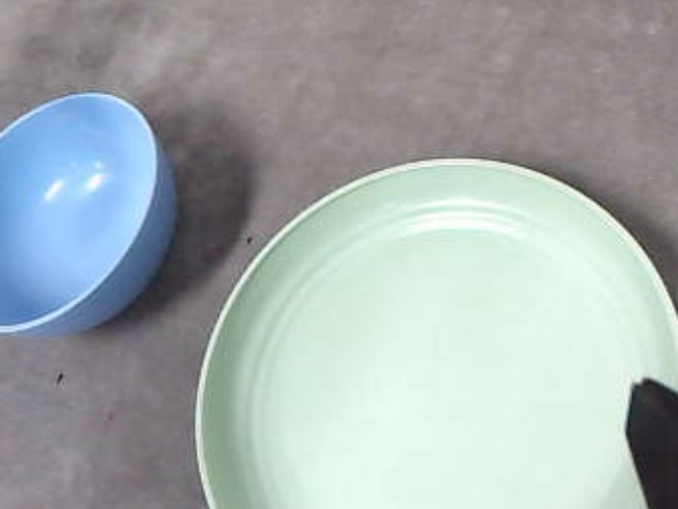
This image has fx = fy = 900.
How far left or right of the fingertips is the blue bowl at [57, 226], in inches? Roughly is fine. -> 5 in left
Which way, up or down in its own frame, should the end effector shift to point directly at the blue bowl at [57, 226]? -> Down
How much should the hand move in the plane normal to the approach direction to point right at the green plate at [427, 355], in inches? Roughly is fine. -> 2 in right and 5 in down
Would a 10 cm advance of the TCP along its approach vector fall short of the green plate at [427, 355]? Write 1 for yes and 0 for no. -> 1
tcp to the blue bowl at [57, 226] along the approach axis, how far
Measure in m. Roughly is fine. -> Roughly 0.36 m
